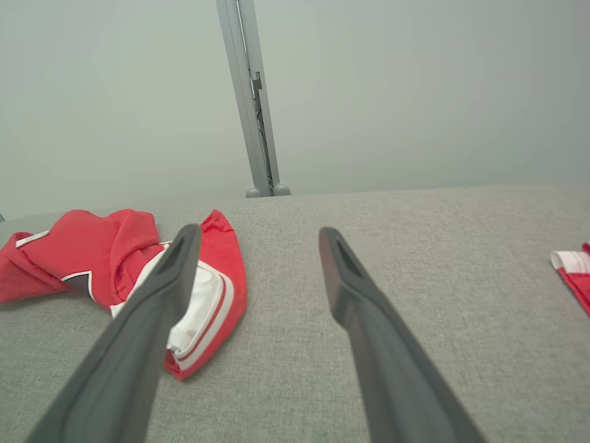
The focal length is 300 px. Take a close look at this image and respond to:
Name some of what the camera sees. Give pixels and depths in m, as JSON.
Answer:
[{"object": "garment", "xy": [80, 258], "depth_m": 0.259}]

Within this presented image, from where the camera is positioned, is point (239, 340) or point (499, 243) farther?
point (499, 243)

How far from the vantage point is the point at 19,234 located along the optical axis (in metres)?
0.279

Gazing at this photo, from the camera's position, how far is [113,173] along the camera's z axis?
2.591 ft

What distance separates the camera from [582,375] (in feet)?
0.606

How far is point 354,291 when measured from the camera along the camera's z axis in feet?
0.267

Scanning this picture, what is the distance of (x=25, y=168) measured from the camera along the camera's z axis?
0.829 meters

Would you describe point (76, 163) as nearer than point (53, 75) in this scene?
No

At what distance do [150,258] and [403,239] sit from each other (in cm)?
25.3

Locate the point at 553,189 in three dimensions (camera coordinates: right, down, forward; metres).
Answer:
(0.311, -0.038, 0.385)

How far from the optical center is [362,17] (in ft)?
1.832

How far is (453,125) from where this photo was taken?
63.9 centimetres

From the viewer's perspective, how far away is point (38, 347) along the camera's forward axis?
0.231 metres

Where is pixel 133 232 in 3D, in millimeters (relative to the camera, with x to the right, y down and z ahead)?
(-175, 12, 309)

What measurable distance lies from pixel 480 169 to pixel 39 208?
127.3 centimetres

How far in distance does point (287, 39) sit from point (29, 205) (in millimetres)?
989

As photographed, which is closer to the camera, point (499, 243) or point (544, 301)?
point (544, 301)

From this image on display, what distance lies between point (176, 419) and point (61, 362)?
117mm
